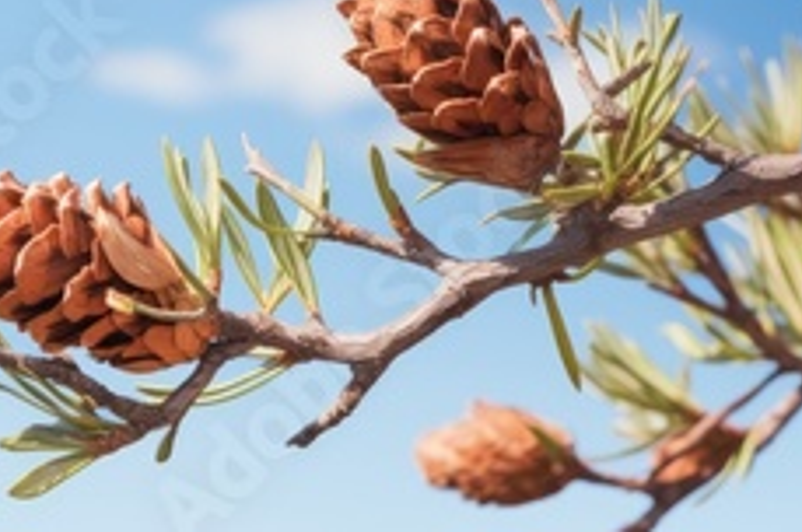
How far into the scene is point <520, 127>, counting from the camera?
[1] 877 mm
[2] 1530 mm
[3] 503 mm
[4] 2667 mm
[3] 503 mm
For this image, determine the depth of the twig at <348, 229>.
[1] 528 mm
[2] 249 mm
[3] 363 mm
[1] 528 mm
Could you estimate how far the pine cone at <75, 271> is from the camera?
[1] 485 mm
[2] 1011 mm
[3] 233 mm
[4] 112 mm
[1] 485 mm
